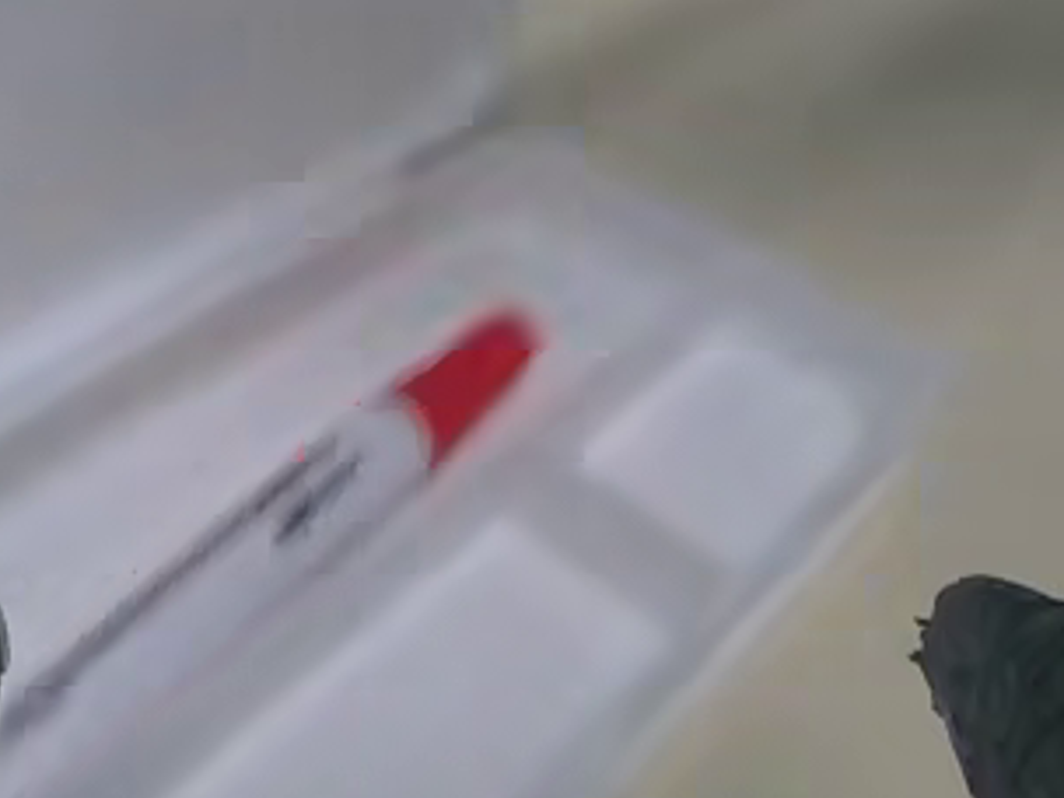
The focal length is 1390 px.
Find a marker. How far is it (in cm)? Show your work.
Position in the image: (379, 456)
Edge pixels: (218, 526), (278, 599)
Size in pixels = √((278 − 218)² + (599 − 526)²) = 94 px
Actual size ≈ 1.4 cm
Depth = focal length × actual size ÷ size in pixels = 1390 × 1.4 ÷ 94 = 20.7 cm
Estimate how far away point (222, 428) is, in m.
0.209
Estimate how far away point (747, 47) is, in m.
0.301
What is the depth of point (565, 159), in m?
0.265
